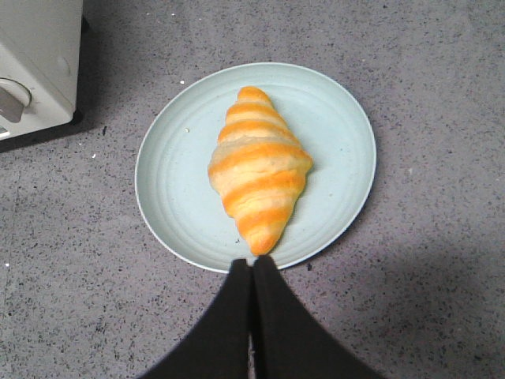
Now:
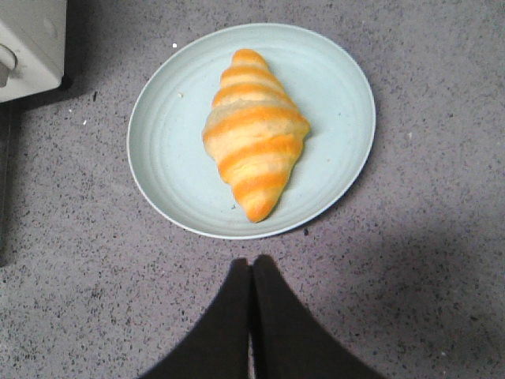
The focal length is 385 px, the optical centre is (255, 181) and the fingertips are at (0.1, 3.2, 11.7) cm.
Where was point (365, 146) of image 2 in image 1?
[367, 181]
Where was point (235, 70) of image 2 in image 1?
[240, 107]
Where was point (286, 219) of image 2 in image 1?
[289, 253]
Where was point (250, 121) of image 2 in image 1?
[254, 157]
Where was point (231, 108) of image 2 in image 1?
[236, 144]
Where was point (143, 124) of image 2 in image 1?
[150, 158]
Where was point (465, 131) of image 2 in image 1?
[464, 167]
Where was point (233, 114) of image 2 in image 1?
[238, 150]
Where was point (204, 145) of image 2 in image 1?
[210, 180]
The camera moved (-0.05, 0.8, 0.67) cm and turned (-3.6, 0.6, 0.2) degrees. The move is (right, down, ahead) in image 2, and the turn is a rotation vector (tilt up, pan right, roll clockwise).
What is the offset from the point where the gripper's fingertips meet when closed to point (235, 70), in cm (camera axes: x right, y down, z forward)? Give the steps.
Same point in image 1: (240, 107)
Lens distortion: small, but the shift is too small to rely on once the turn is undone
Depth by eye ≈ 31.5 cm
Right of the camera = (x - centre x) · depth / focal length = (235 - 255) · 31.5 / 385 = -1.6 cm
Down from the camera = (y - centre y) · depth / focal length = (70 - 181) · 31.5 / 385 = -9.1 cm
Offset = (right, down, depth) - fingertips = (-1.6, -9.1, 31.5) - (0.1, 3.2, 11.7) = (-1.7, -12.3, 19.8) cm
Between the fingers? no
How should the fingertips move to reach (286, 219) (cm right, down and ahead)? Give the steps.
Same point in image 1: (289, 253)
Lens distortion: small
With the camera's turn undone = (289, 253) rotated by (3.6, -0.6, -0.2) degrees = (285, 228)
Parallax in y = 228 - 219 = 9 px, too small to triangulate
Depth by eye ≈ 28.9 cm
Right of the camera = (x - centre x) · depth / focal length = (286 - 255) · 28.9 / 385 = 2.3 cm
Down from the camera = (y - centre y) · depth / focal length = (219 - 181) · 28.9 / 385 = 2.9 cm
Offset = (right, down, depth) - fingertips = (2.3, 2.9, 28.9) - (0.1, 3.2, 11.7) = (2.2, -0.3, 17.2) cm
Between the fingers? no
